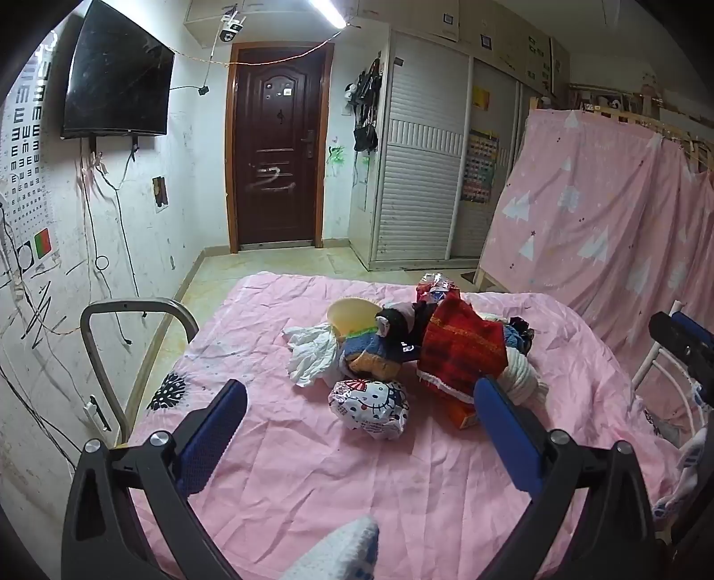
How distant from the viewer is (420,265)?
233.2cm

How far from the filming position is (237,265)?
2183 mm

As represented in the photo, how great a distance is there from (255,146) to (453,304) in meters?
2.48

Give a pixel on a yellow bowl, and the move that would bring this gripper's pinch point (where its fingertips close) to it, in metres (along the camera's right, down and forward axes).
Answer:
(350,315), offset (-0.007, -0.024, 0.139)

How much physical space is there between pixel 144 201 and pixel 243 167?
121.6 centimetres

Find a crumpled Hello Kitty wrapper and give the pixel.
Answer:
[369, 408]

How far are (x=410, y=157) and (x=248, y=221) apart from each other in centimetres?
155.8

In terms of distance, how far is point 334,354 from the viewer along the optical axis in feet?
0.81

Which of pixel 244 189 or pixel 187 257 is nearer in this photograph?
pixel 187 257

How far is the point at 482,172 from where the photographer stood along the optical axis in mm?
2066

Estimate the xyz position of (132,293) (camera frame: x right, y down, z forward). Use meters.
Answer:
(-1.082, -0.051, 0.980)

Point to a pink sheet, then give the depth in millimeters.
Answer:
[313,469], 167 millimeters

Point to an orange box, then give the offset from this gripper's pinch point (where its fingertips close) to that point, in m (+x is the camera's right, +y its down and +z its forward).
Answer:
(464,413), offset (0.086, 0.053, 0.066)

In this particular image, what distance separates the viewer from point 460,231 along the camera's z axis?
7.595ft

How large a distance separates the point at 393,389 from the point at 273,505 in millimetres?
128

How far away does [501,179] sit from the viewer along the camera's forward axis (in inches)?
84.10

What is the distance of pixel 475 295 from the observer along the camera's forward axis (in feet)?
1.34

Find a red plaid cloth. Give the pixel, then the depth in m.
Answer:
(464, 348), 0.195 m

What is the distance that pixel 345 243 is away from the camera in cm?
268.6

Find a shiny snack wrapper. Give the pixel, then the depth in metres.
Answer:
[435, 286], 0.373 metres

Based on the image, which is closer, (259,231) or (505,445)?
(505,445)

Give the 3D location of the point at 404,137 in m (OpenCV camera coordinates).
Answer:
(0.332, -1.218, 1.719)
